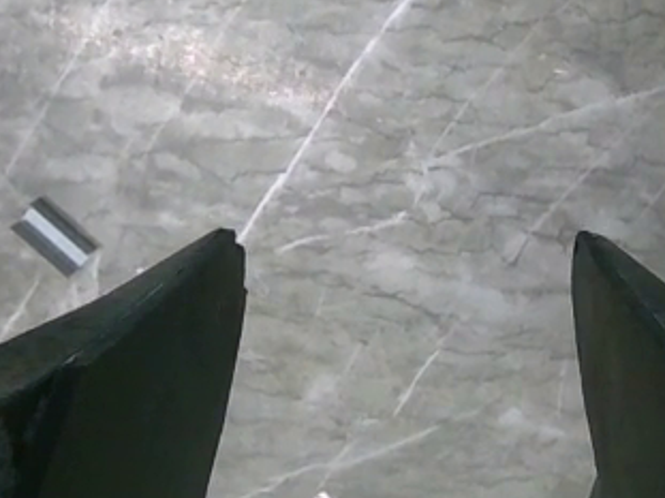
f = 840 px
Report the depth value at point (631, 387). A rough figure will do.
Roughly 0.10 metres.
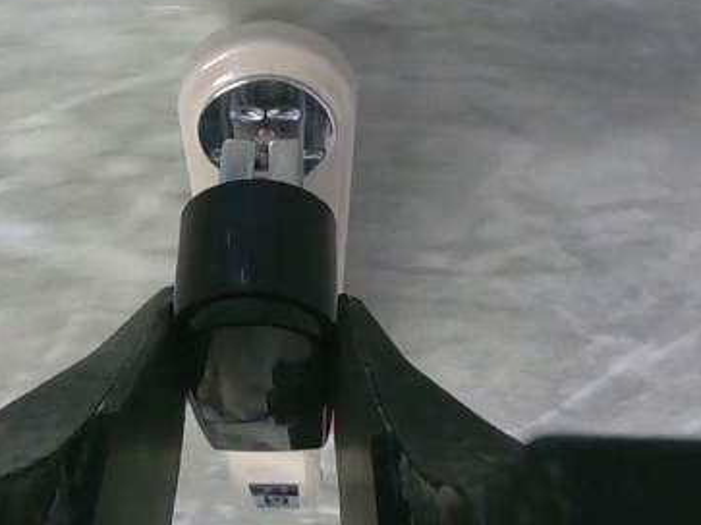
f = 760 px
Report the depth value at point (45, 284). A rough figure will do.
Roughly 0.22 metres.
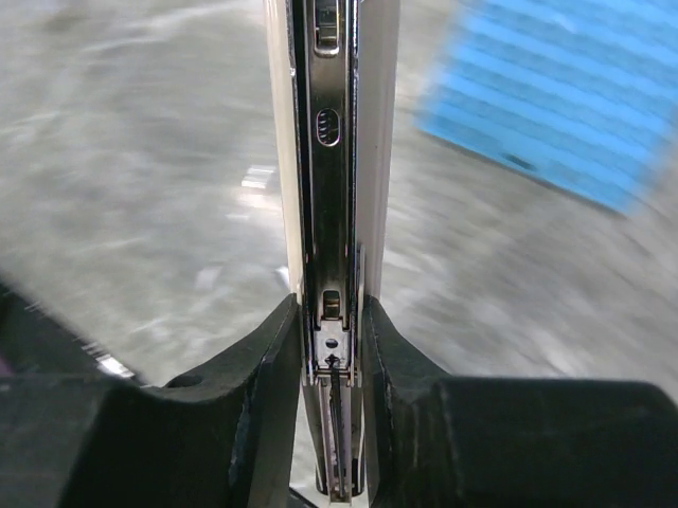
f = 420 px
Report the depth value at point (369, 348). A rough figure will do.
Roughly 0.10 metres.
